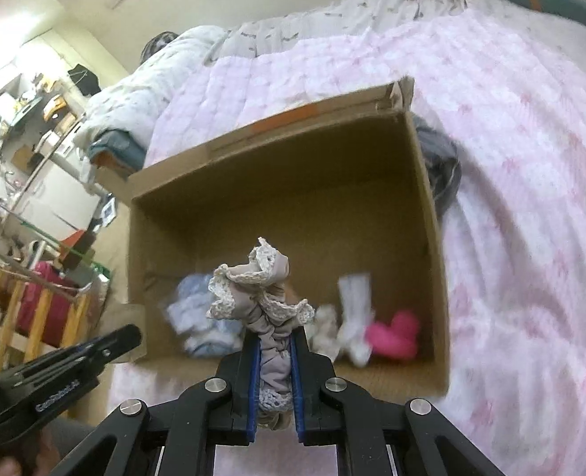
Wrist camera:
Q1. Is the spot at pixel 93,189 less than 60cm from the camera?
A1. no

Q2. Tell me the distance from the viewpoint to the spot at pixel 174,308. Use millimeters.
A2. Approximately 262mm.

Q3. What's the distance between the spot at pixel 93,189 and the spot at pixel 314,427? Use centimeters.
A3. 117.5cm

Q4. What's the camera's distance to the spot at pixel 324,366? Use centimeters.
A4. About 8.8cm.

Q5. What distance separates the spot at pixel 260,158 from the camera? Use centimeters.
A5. I'd say 21.8cm.

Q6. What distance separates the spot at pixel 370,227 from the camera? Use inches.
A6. I'd say 10.2in.

